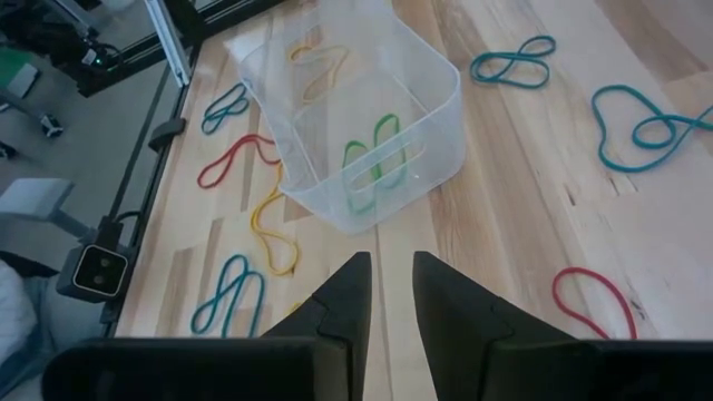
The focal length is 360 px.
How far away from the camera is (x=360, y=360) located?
0.236 ft

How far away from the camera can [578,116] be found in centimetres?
26.9

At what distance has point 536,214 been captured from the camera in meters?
0.246

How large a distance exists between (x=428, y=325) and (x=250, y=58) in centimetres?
50.8

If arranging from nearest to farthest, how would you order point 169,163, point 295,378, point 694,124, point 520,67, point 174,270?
point 295,378 → point 694,124 → point 520,67 → point 174,270 → point 169,163

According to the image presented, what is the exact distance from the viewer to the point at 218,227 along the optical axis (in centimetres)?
36.4

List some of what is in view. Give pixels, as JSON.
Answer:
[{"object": "clear bin", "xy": [357, 123]}]

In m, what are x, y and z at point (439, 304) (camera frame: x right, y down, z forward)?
(0.018, 0.023, 0.081)

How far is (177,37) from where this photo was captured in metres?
0.549

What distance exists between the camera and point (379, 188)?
0.845 feet

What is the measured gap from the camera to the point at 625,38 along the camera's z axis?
0.285m

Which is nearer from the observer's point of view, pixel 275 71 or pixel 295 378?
pixel 295 378

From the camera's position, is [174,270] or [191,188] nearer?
[174,270]

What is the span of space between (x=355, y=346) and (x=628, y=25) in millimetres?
359

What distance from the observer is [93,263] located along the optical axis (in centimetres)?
34.6

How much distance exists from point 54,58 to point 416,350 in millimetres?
759

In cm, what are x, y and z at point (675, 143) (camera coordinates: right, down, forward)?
(20.6, -3.9, 23.3)

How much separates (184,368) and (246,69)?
1.700 feet
